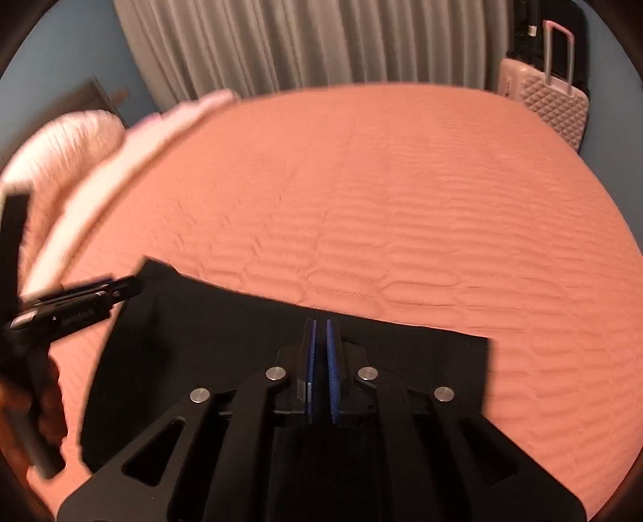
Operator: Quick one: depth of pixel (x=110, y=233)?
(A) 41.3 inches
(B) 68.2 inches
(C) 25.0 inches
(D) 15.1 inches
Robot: D
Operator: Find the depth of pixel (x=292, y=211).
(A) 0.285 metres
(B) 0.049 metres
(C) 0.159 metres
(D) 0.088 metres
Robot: A
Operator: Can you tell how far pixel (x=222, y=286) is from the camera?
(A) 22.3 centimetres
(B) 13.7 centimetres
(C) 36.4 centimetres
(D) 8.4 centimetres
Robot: A
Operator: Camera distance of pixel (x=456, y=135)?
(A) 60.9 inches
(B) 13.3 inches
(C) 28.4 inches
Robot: B
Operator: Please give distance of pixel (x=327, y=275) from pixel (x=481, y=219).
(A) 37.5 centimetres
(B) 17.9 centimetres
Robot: B
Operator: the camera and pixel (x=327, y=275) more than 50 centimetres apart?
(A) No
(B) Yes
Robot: A
